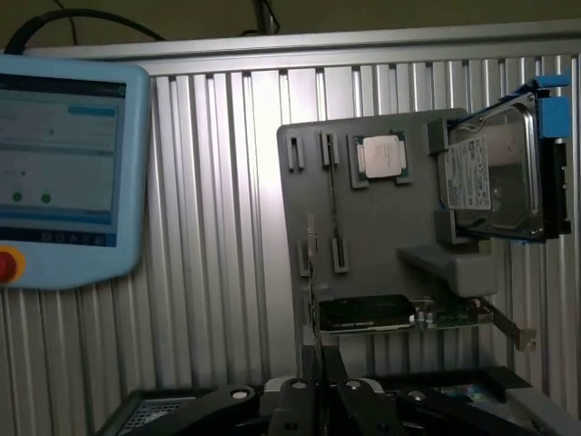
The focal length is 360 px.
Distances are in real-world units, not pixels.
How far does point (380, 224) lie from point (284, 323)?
15.2 cm

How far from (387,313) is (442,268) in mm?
72

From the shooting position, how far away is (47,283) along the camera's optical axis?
34.8cm

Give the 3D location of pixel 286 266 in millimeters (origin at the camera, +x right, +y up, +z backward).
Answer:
(-4, -49, -392)

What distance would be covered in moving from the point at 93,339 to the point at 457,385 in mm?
404

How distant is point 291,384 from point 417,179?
1.058 ft

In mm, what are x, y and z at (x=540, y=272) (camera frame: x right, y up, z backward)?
(286, -57, -403)

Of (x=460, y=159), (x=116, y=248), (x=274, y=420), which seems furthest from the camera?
(x=116, y=248)

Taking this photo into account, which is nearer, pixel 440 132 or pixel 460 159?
pixel 460 159

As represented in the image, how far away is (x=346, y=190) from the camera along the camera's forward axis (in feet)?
1.263

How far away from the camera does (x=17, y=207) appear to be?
352mm

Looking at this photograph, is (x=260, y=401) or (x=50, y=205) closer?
(x=260, y=401)

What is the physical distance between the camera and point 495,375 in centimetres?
37.6

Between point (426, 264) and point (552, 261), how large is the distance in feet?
0.666

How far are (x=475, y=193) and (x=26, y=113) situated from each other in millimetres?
434

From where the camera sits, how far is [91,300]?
39.2cm

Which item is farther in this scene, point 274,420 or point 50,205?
point 50,205

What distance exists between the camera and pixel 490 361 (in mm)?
404

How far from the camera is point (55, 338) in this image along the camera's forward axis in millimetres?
394

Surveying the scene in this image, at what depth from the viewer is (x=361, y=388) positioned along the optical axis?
0.349 ft

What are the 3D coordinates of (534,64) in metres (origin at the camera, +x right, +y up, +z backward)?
(0.270, 0.174, -0.390)

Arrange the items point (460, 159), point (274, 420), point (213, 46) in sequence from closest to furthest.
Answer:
1. point (274, 420)
2. point (460, 159)
3. point (213, 46)

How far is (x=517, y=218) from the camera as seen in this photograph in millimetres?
257
